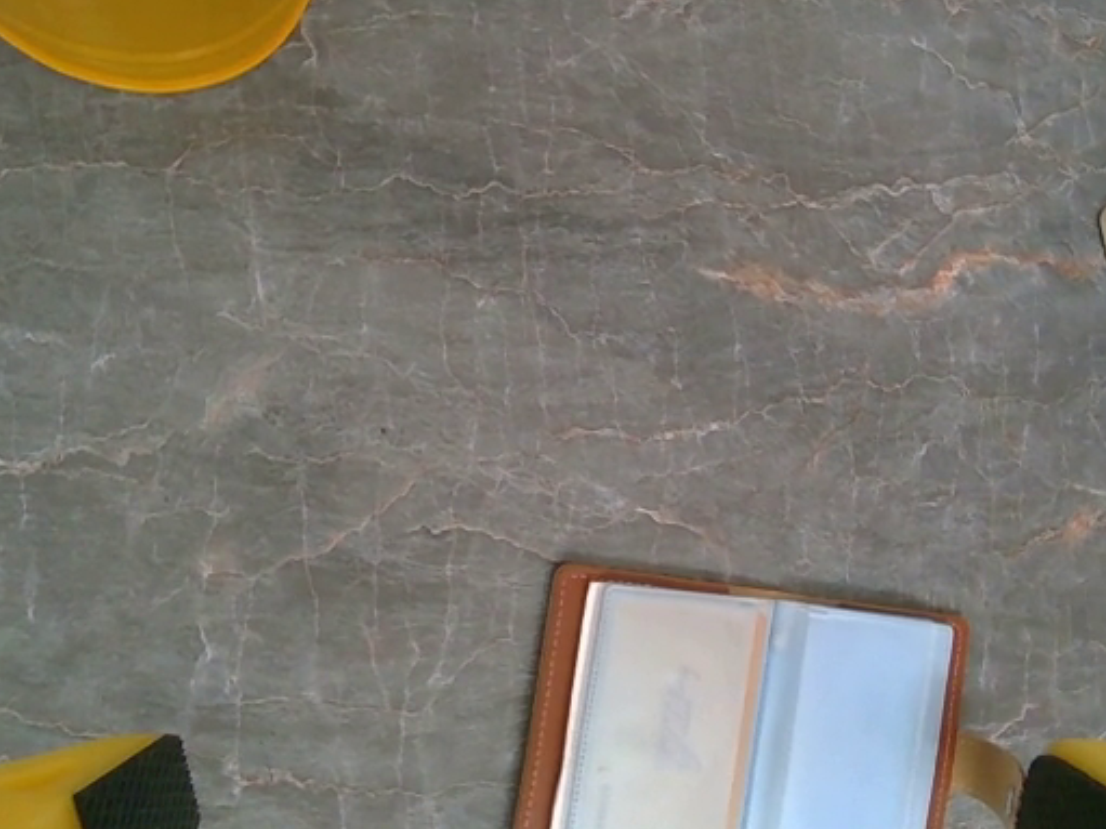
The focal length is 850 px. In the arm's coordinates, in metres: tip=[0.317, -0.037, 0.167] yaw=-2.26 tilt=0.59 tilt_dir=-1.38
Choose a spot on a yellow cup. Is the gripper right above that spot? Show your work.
Yellow cup: at (130, 7)
Where the gripper would land: (394, 584)
Error right in the picture ≈ -0.059 m
Error up in the picture ≈ 0.133 m
Picture right, in the arm's axes = (cos(yaw), sin(yaw)) = (cos(-2.26), sin(-2.26)) = (-0.636, -0.772)
Picture up, in the arm's axes = (-sin(yaw), cos(yaw)) = (0.772, -0.636)
Move = error right · picture right + error up · picture up = -0.059 · (-0.636, -0.772) + 0.133 · (0.772, -0.636) = (0.140, -0.039) m
New position = tip + move = (0.317, -0.037) + (0.140, -0.039) = (0.457, -0.076) m
Distance to move = √(0.140² + (-0.039)²) = 0.145 m
Lined up (within 0.02 m)? 0.145 ≥ 0.02, so no
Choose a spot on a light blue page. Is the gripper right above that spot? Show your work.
Light blue page: at (858, 756)
Where the gripper would land: (394, 584)
Error right in the picture ≈ 0.148 m
Error up in the picture ≈ -0.068 m
Picture right, in the arm's axes = (cos(yaw), sin(yaw)) = (cos(-2.26), sin(-2.26)) = (-0.636, -0.772)
Picture up, in the arm's axes = (-sin(yaw), cos(yaw)) = (0.772, -0.636)
Move = error right · picture right + error up · picture up = 0.148 · (-0.636, -0.772) + (-0.068) · (0.772, -0.636) = (-0.147, -0.071) m
New position = tip + move = (0.317, -0.037) + (-0.147, -0.071) = (0.170, -0.108) m
Distance to move = √((-0.147)² + (-0.071)²) = 0.163 m
Lined up (within 0.02 m)? 0.163 ≥ 0.02, so no
